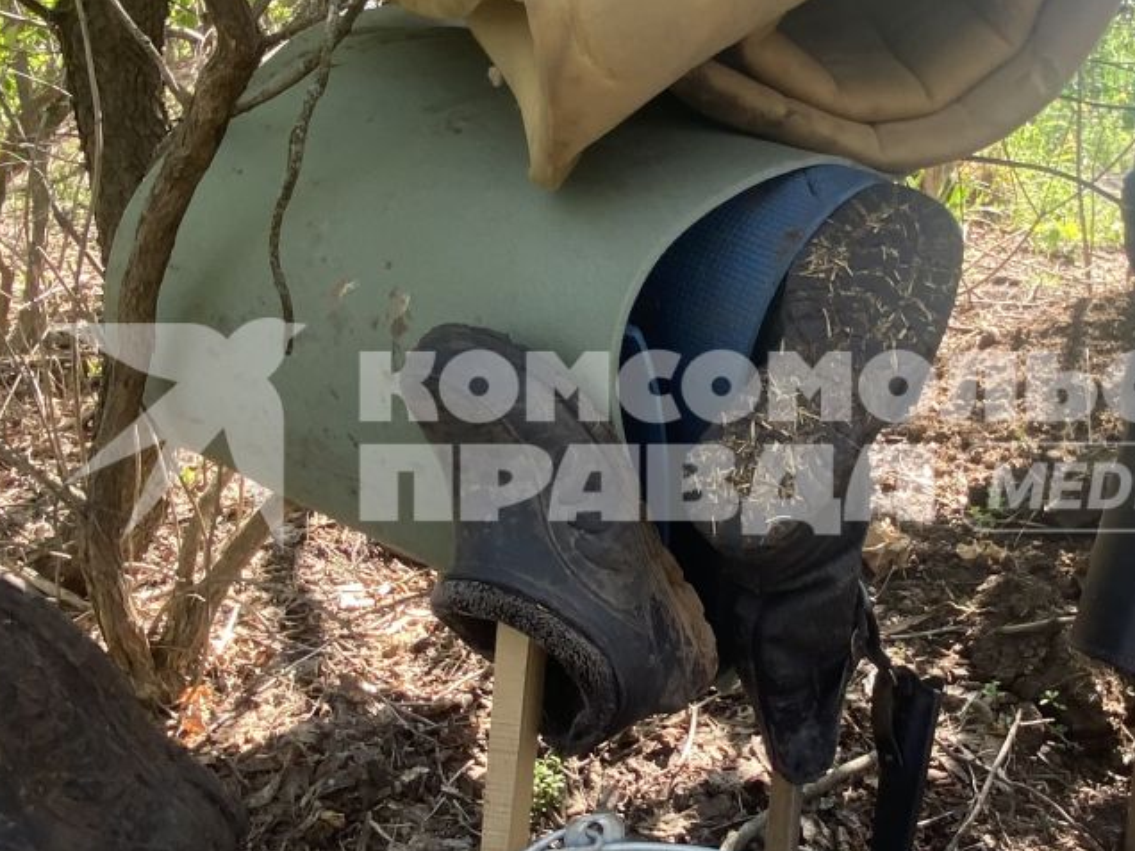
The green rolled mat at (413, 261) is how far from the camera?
About 34.7 inches.
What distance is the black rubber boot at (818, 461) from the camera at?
About 33.1 inches.
